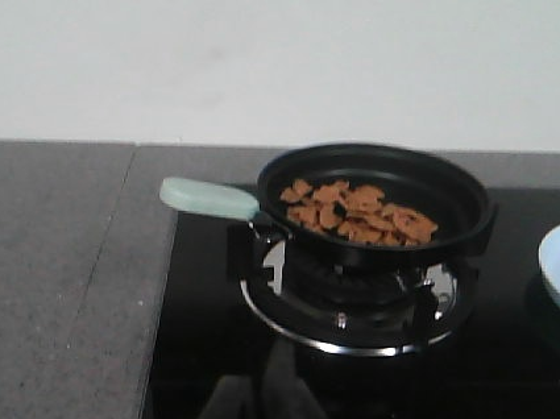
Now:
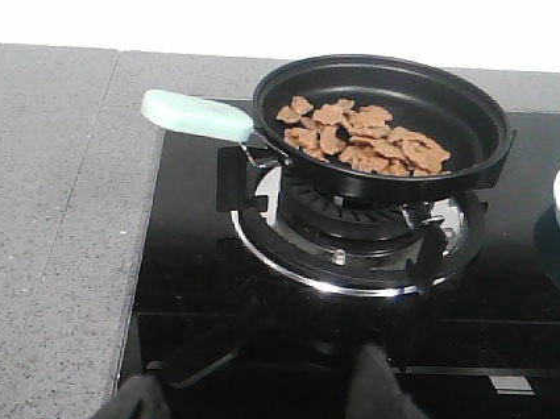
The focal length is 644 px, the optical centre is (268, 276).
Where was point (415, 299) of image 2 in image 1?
[413, 358]
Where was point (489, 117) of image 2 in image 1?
[472, 193]
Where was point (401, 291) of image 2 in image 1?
[399, 350]
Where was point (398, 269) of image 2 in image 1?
[396, 330]
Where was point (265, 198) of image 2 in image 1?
[271, 269]
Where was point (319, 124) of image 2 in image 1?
[318, 203]
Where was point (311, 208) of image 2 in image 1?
[314, 277]
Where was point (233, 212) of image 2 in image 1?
[242, 282]
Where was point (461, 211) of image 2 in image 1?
[454, 278]
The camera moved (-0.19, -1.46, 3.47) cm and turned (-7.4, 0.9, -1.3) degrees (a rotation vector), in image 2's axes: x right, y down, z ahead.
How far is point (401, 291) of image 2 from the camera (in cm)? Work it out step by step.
In image 1: (399, 350)
Lens distortion: small
With the camera's turn undone = (399, 350) rotated by (7.4, -0.9, 1.3) degrees = (387, 269)
Parallax in y = 269 - 291 = -22 px
Pixels from centre = 269 - 276 = -7 px
Depth = (focal length × move down - pixels from centre × move ahead) / parallax = (644 × (-1.46) - (-7) × 3.47) / (-22) = (-940.24 - (-24.29)) / (-22) = -915.95 / (-22) = 41.6 cm
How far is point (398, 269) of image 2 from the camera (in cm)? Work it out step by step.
In image 1: (396, 330)
Lens distortion: small
With the camera's turn undone = (396, 330) rotated by (7.4, -0.9, 1.3) degrees = (385, 249)
Parallax in y = 249 - 269 = -20 px
Pixels from centre = 249 - 276 = -27 px
Depth = (focal length × move down - pixels from centre × move ahead) / parallax = (644 × (-1.46) - (-27) × 3.47) / (-20) = (-940.24 - (-93.69)) / (-20) = -846.55 / (-20) = 42.3 cm
